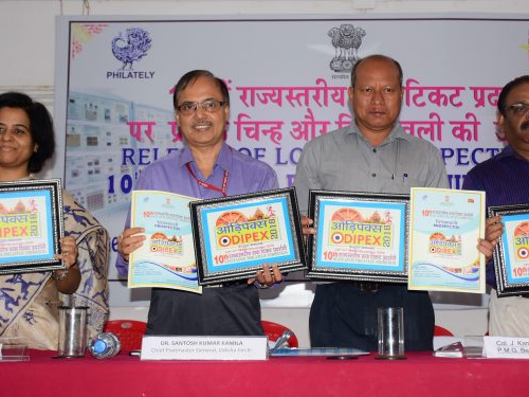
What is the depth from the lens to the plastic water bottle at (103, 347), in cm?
251.2
